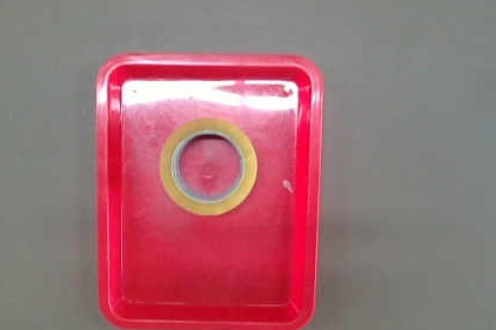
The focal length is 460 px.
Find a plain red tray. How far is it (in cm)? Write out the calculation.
Location: (179, 268)
Opposite edges: (207, 329), (210, 55)
Size in the image = √((210 - 207)² + (329 - 55)²) = 274 px
Real size ≈ 33.0 cm
Distance from the camera = focal length × real size / size in the image = 460 × 33.0 / 274 = 55.4 cm
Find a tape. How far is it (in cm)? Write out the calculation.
Location: (205, 206)
Opposite edges: (174, 132), (243, 201)
Size in the image = √((243 - 174)² + (201 - 132)²) = 98 px
Real size ≈ 11.7 cm
Distance from the camera = focal length × real size / size in the image = 460 × 11.7 / 98 = 54.9 cm
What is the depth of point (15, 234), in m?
0.583
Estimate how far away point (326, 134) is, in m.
0.562
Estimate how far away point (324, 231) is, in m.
0.574
